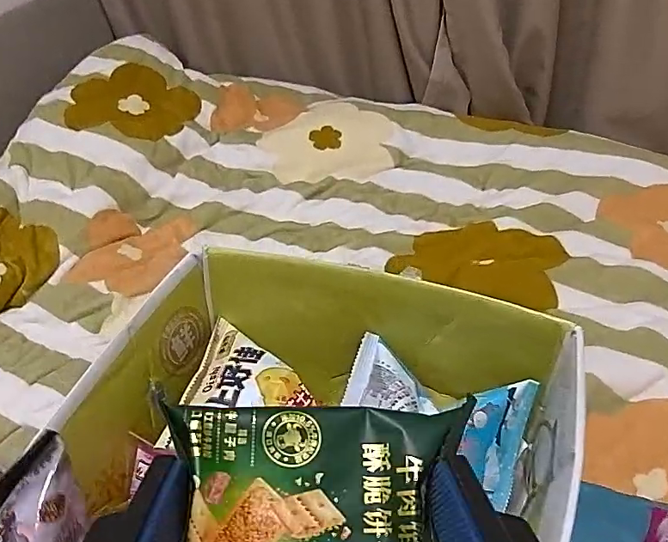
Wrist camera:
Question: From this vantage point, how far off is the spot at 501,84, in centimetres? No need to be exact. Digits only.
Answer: 110

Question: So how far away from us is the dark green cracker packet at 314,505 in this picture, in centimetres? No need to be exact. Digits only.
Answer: 11

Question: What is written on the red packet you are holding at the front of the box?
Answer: The packet at the front is dark green, not red, and it has Chinese writing and a round logo on it.

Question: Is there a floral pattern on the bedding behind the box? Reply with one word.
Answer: Yes

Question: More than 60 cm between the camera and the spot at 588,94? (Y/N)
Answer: Y

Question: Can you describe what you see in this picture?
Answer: A dark green snack packet is in front of you over an open box with a green interior holding other packets, on striped, flowered bedding with a brownish curtain behind.

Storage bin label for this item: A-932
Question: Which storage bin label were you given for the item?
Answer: Bin A-932

